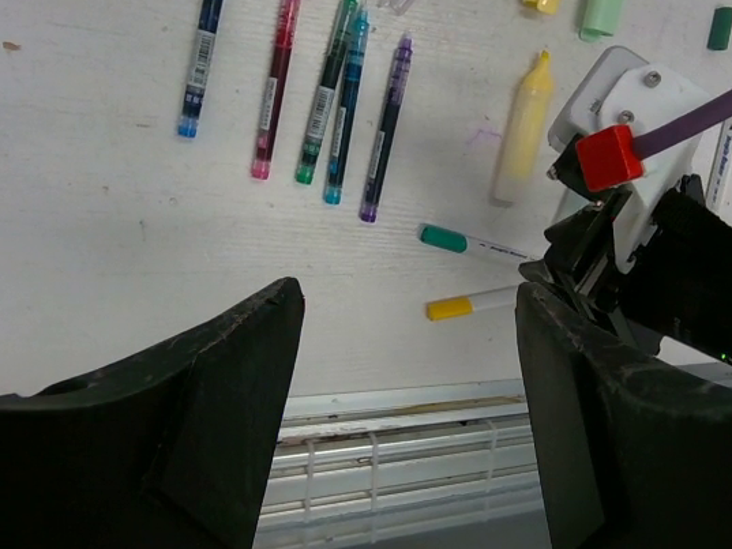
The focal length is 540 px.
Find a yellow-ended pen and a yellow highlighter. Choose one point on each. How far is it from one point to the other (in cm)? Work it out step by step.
Yellow-ended pen: pixel (461, 305), depth: about 38.4 cm
Yellow highlighter: pixel (522, 139), depth: about 36.2 cm
Gap across the image: about 12.2 cm
Depth gap = 38.4 - 36.2 = 2.2 cm
Distance = sqrt(gap across the image^2 + depth gap^2) = sqrt(12.2^2 + 2.2^2) = 12.4 cm
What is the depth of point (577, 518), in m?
0.09
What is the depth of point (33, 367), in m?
0.30
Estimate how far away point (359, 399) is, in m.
0.39
